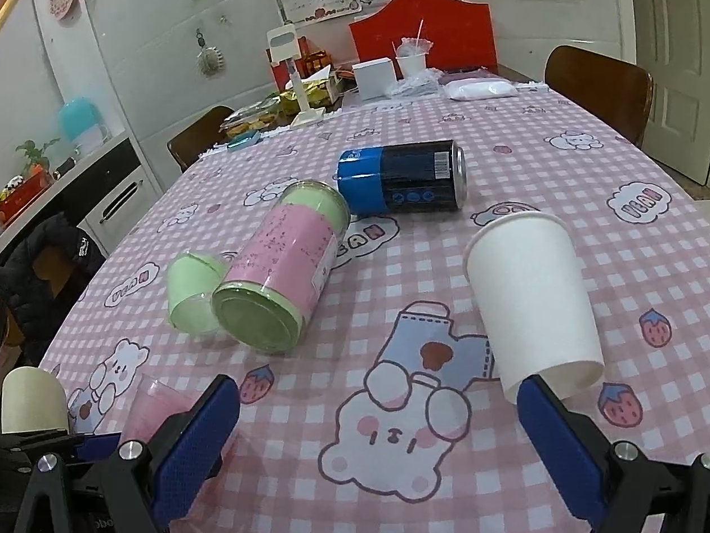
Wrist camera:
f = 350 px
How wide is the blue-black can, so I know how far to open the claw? 6.1 centimeters wide.
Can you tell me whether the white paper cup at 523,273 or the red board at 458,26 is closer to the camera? Going with the white paper cup.
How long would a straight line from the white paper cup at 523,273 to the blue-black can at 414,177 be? Close to 15.9 centimeters.
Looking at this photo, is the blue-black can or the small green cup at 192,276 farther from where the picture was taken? The blue-black can is further.
